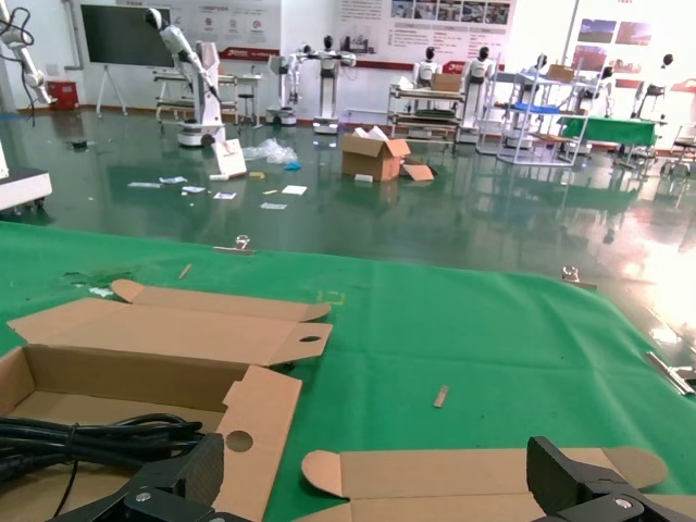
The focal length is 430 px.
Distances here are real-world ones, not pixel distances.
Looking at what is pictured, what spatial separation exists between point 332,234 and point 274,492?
8.724 ft

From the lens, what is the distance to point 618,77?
5.112 metres

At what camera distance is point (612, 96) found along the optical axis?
5.129 metres

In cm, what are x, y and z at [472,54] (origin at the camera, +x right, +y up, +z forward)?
(157.0, 268.5, 543.5)

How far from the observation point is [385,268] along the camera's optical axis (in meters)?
0.735

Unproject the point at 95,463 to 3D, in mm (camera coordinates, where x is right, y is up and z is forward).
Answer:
(-203, -160, 336)

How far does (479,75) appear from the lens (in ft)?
17.072

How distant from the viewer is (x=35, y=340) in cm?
40.4

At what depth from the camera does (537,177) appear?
4528 millimetres

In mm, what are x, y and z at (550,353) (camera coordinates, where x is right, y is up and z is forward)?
(254, -114, 537)

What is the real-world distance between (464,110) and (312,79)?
207.4cm

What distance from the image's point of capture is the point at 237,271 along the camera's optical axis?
693 mm

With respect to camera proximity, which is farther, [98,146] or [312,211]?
[98,146]

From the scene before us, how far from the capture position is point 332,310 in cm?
60.2

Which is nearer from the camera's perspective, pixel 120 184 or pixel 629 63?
pixel 120 184

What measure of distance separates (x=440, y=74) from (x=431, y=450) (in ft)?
18.617

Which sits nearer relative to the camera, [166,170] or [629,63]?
[166,170]

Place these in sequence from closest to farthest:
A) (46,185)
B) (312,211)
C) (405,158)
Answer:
(46,185) → (312,211) → (405,158)

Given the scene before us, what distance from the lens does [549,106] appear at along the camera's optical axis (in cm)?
487.4

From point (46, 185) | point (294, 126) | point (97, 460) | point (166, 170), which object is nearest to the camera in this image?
point (97, 460)

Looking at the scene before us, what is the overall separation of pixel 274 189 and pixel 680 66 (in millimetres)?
4994

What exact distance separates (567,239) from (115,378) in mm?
3259

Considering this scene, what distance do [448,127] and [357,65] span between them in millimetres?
1464
